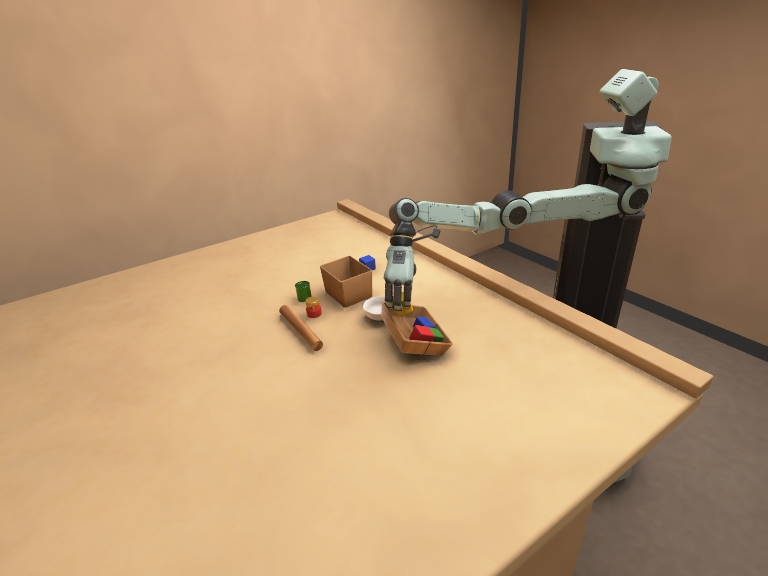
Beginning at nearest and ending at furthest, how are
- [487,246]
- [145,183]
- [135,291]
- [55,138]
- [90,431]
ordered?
[90,431] → [135,291] → [55,138] → [145,183] → [487,246]

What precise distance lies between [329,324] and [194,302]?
560mm

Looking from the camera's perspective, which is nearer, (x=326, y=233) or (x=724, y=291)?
(x=326, y=233)

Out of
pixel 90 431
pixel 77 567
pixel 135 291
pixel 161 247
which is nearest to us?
pixel 77 567

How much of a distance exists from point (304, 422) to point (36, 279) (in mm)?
1860

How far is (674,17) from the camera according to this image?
8.196 ft

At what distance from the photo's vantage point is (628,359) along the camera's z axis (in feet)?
4.02

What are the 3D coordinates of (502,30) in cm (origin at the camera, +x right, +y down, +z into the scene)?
(83.6, -181.7, 316.0)

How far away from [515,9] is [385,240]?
7.426 feet

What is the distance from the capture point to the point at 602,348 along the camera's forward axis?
1.28 m

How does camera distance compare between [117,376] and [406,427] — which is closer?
[406,427]

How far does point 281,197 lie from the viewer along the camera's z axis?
2717 mm

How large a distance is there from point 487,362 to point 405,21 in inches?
92.31

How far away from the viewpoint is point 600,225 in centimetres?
166.0

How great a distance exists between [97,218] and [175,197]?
14.82 inches

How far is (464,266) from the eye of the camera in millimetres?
1693

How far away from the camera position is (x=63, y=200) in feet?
6.92

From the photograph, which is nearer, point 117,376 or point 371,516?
point 371,516

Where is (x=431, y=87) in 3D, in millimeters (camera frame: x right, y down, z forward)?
(320, -1349, 3013)

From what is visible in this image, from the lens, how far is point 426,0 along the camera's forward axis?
274.8 centimetres

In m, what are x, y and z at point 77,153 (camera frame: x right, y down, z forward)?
(-1.418, -0.622, 2.071)

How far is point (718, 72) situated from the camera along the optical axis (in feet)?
7.92

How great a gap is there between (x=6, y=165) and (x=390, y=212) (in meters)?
1.81
